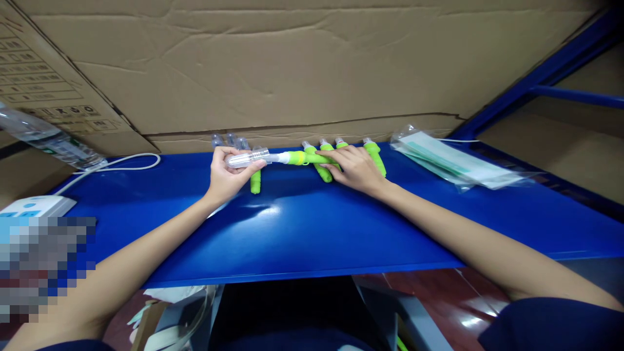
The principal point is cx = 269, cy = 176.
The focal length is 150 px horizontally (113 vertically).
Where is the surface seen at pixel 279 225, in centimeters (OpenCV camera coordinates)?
(1.9, 11.9, 28.5)

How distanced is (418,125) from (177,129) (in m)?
0.651

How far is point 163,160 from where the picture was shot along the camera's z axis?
1.483 feet

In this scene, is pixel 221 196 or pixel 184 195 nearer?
pixel 221 196

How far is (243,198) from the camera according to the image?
1.069 ft

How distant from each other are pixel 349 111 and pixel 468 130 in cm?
38.9

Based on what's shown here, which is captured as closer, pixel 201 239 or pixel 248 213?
pixel 201 239

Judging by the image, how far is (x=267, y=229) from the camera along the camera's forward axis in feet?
0.914

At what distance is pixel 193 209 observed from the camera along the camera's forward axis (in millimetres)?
240

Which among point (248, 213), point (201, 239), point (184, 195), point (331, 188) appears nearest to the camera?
point (201, 239)

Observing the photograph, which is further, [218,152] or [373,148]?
[373,148]

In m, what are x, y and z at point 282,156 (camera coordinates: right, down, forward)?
(0.024, -0.047, 0.278)

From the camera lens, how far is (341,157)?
0.888 ft

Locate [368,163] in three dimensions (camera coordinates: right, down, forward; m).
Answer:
(0.175, -0.028, 0.270)

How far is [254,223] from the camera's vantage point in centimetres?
28.7

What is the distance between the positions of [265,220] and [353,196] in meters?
0.190

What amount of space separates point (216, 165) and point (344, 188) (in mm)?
270

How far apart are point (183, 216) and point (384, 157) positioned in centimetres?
54.7

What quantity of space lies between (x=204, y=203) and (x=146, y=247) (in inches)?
3.90

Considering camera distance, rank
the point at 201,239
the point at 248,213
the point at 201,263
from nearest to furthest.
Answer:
the point at 201,263 → the point at 201,239 → the point at 248,213

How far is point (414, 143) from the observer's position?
1.358 feet

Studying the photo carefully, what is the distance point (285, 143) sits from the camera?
448mm

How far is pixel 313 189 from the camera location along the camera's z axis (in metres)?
0.340
